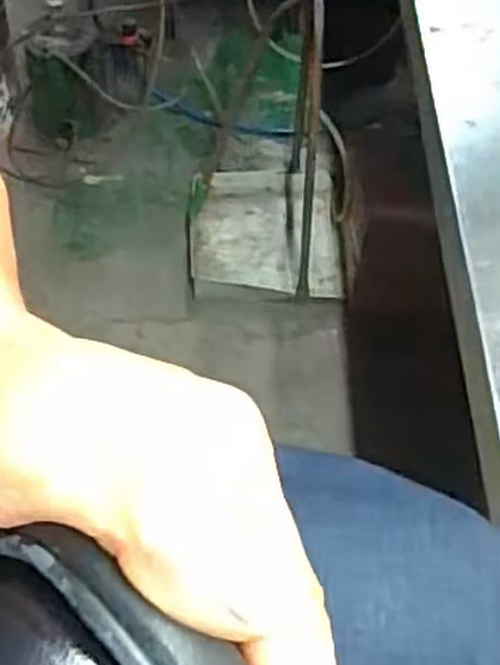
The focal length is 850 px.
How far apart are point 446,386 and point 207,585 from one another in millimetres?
1306

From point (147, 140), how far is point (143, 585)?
1.904m

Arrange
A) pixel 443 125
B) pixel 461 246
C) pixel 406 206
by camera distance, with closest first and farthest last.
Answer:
1. pixel 461 246
2. pixel 443 125
3. pixel 406 206

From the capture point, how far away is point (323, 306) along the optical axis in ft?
5.429

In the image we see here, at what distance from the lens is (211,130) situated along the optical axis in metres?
1.992

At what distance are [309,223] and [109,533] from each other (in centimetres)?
162.0

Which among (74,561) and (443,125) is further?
(443,125)

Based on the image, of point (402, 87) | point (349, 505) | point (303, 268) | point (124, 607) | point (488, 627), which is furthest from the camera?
point (402, 87)

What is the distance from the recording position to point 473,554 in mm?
464

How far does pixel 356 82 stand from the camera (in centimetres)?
198.4

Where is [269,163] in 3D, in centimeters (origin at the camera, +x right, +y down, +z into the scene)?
(4.1, -36.9, 183.2)

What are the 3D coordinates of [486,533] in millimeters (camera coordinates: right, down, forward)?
(127, 107, 482)

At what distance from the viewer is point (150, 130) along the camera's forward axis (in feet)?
6.537

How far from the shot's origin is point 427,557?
467 millimetres

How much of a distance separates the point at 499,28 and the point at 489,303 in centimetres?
35.4

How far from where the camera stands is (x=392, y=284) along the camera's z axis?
1555mm

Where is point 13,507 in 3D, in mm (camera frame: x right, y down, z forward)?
(-48, 35, 173)

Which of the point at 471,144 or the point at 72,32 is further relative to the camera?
the point at 72,32

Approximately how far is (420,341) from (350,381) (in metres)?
0.150

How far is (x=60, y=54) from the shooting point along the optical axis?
1.775 metres

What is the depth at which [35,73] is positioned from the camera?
5.848ft

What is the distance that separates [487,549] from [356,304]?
3.798 feet

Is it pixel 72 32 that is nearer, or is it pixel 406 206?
pixel 406 206
